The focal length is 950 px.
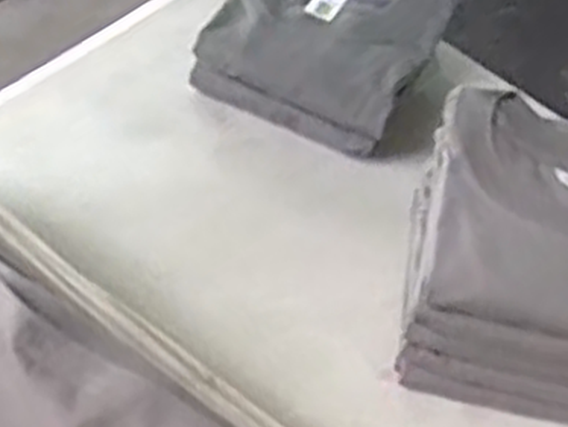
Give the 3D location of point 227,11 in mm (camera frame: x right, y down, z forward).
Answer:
(-51, -178, 854)

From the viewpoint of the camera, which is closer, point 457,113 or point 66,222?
point 457,113

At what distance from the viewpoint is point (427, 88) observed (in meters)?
0.903

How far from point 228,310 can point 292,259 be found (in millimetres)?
68

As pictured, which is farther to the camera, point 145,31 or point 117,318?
point 145,31

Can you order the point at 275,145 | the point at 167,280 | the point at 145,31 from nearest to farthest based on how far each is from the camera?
the point at 167,280 < the point at 275,145 < the point at 145,31

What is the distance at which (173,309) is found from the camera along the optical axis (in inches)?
28.74

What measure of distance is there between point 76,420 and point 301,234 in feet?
0.883

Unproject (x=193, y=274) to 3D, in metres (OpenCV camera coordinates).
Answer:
(-0.071, 0.048, 0.742)

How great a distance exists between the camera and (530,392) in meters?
0.682

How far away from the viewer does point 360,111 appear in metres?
0.812

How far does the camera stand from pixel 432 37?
0.884m

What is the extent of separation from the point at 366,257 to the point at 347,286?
3.3 centimetres

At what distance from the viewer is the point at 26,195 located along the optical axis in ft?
2.618

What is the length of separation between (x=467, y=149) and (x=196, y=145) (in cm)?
24.5

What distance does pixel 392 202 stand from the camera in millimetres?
805

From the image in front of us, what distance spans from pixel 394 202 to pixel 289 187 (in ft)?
0.295

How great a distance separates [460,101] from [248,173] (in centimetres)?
19.1

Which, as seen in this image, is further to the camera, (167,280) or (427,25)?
(427,25)

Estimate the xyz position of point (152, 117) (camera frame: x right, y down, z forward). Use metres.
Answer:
(-0.116, -0.084, 0.841)

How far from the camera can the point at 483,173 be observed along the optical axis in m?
0.671

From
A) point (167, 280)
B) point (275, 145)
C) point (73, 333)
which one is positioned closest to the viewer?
point (73, 333)

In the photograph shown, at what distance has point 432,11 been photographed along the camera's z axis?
2.902 ft
